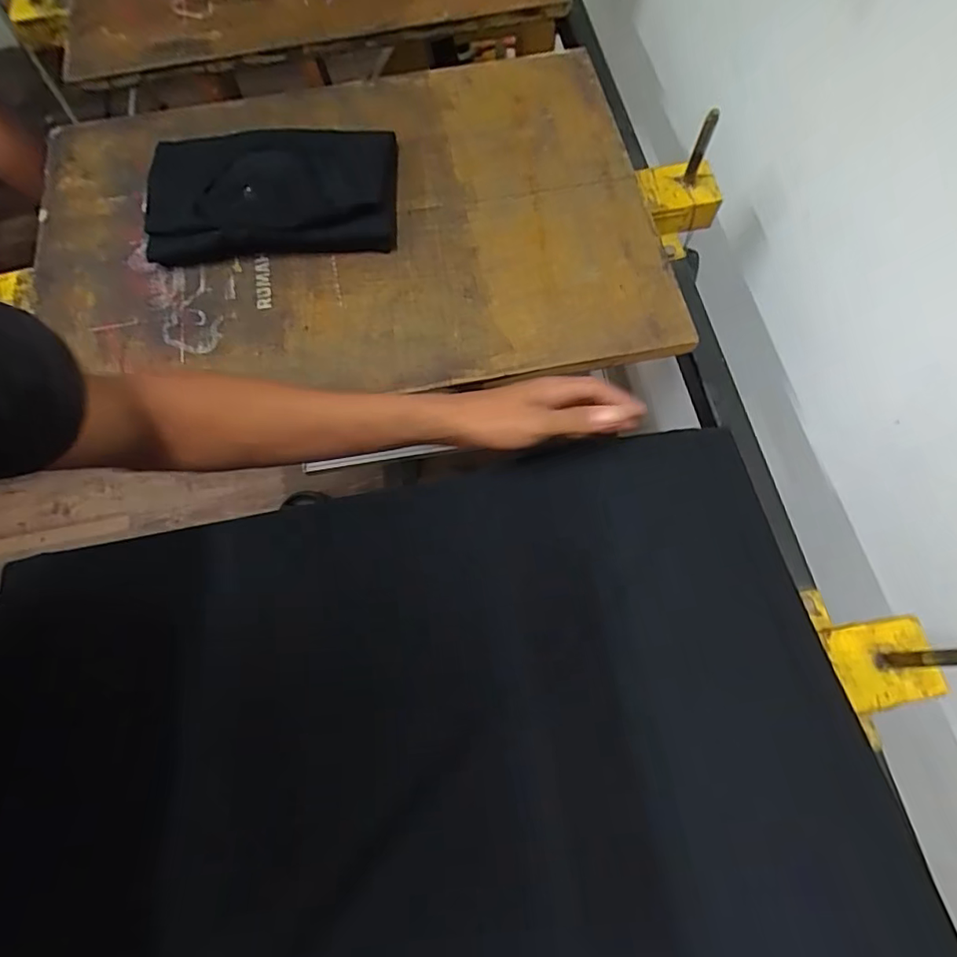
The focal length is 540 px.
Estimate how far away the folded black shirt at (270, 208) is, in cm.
52.7
